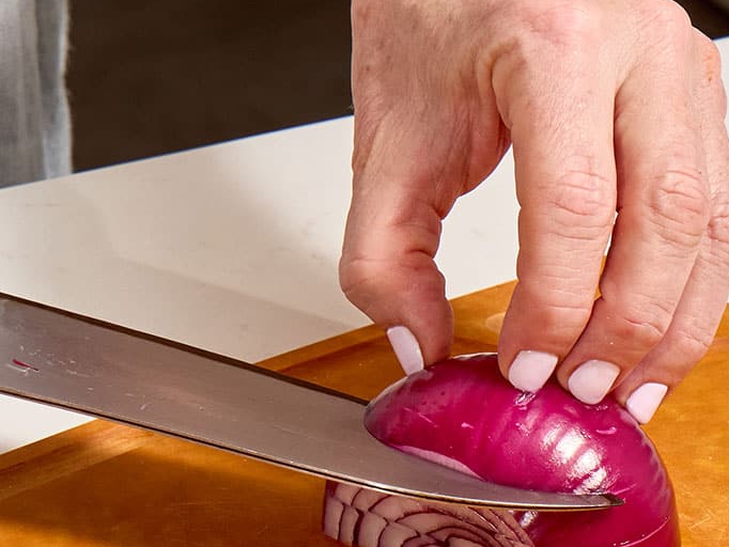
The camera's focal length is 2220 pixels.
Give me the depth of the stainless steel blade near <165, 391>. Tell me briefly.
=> About 54.4cm.
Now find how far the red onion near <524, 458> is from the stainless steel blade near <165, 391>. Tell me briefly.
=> 8.9cm or so.
